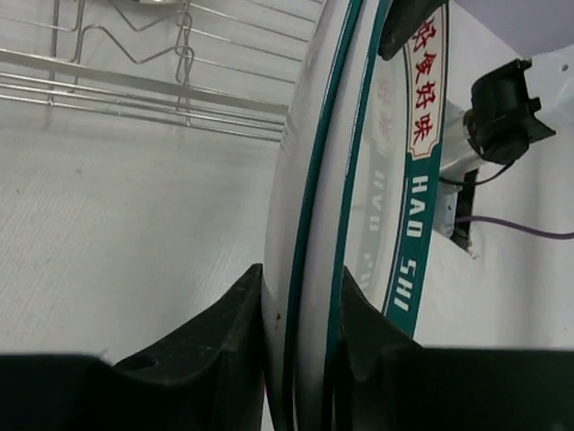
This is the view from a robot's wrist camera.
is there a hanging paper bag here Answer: No.
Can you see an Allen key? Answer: No.
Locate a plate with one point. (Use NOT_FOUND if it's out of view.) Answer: (x=330, y=170)
